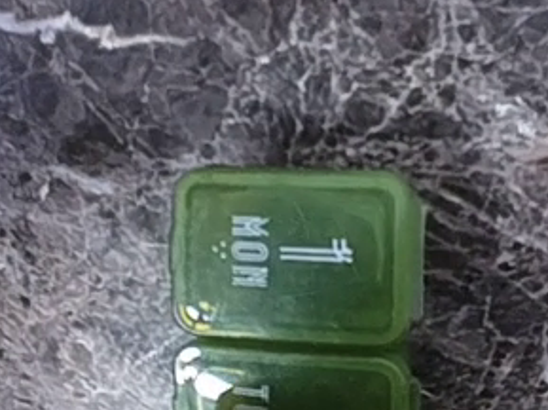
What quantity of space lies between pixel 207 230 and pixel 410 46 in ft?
0.172

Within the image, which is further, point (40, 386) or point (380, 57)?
point (40, 386)

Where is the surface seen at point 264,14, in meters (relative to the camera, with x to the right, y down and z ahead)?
(-0.002, -0.039, 0.129)

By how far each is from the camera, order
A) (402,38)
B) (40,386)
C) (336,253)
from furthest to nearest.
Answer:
(40,386), (402,38), (336,253)

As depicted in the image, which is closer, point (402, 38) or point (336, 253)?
point (336, 253)

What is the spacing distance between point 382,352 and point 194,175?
42 millimetres

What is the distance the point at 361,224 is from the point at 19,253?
8.9cm

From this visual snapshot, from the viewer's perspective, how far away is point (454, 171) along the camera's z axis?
0.389 ft

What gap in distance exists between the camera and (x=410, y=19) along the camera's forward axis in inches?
4.74

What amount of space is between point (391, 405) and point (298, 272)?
0.026 m

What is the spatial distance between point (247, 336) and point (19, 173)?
7.5 cm

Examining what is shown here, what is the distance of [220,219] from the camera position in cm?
10.6

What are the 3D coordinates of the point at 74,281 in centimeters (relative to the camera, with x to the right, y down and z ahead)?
(-4.5, 1.8, 14.3)

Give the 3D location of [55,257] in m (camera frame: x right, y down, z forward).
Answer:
(-0.050, 0.012, 0.145)

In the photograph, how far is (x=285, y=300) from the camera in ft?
0.339

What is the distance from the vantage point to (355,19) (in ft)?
0.405

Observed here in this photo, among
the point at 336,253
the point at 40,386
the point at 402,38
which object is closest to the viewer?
the point at 336,253

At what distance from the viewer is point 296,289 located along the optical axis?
0.337 feet

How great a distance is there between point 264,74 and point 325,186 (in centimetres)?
3.8

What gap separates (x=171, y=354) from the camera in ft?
0.448

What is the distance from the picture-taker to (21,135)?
0.147 meters

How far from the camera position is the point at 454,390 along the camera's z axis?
12.0 centimetres
